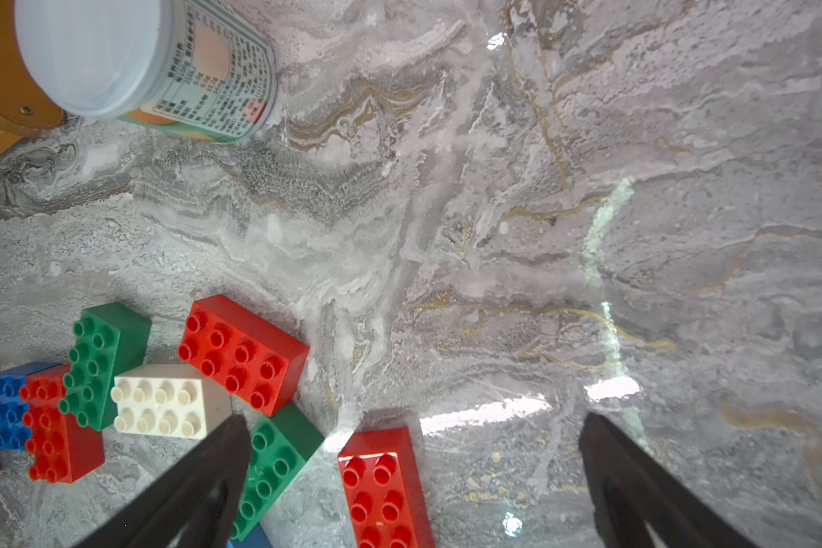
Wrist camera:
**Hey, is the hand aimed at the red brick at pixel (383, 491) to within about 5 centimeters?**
no

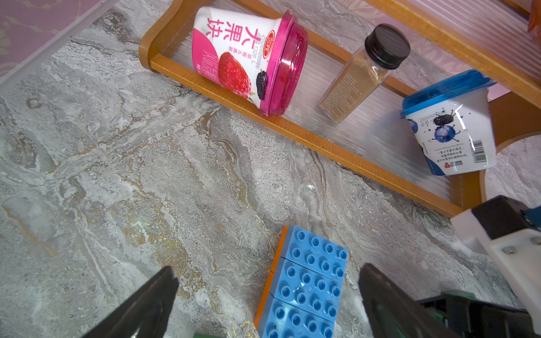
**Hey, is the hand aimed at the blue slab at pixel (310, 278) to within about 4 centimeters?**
no

